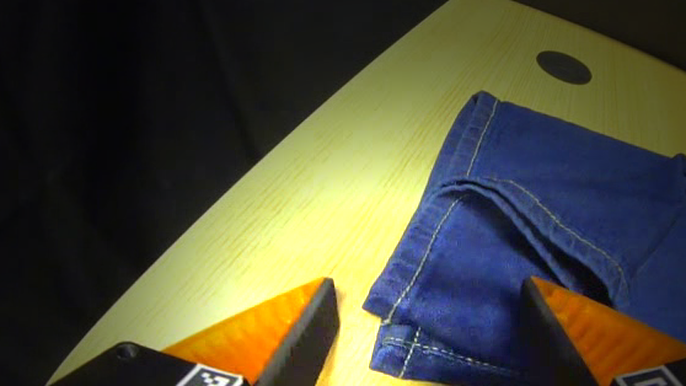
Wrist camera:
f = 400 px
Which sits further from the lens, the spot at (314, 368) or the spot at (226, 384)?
The spot at (314, 368) is further away.

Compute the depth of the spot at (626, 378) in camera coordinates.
Maybe 6.5 cm.

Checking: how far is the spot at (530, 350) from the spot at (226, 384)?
It's about 10.7 cm.

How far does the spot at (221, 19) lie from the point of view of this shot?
53.5 cm.

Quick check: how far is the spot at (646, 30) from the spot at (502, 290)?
39.9 cm

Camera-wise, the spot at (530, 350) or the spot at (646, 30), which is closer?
I'd say the spot at (530, 350).

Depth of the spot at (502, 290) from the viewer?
Roughly 14.7 cm.

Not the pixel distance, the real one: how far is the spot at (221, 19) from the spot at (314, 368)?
Just about 57.6 cm.

